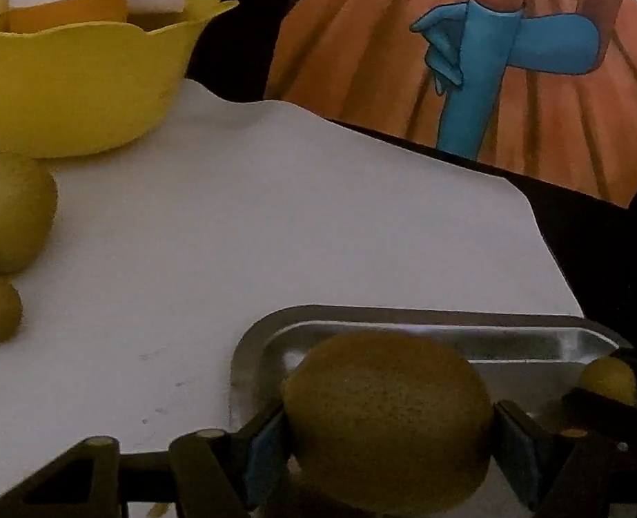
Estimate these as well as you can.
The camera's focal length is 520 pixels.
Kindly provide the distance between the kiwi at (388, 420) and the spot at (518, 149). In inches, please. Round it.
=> 25 in.
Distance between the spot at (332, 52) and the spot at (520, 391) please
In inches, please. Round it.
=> 20 in.
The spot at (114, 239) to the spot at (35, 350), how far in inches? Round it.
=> 3 in.
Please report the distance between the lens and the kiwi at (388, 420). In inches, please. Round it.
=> 5 in.
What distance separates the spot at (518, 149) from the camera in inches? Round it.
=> 26 in.
